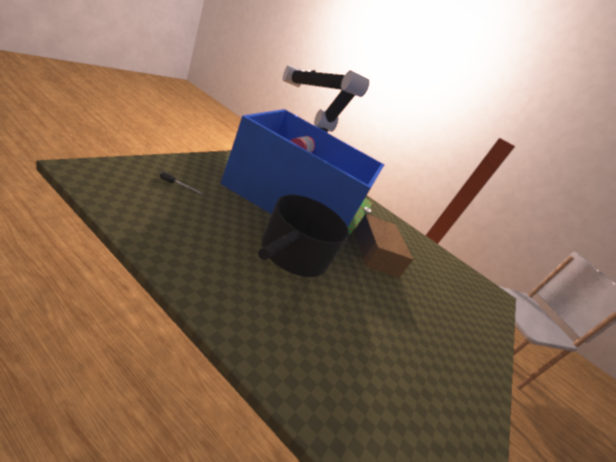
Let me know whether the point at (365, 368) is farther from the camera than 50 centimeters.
Yep.

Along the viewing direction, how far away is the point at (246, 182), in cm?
96.2 centimeters.

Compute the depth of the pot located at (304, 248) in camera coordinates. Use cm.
75.3 centimeters.

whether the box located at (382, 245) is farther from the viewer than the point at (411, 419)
Yep.

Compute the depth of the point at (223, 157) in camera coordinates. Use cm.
115.5 centimeters.

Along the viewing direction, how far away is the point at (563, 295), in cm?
200.5 centimeters.

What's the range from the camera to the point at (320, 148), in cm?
114.8 centimeters.

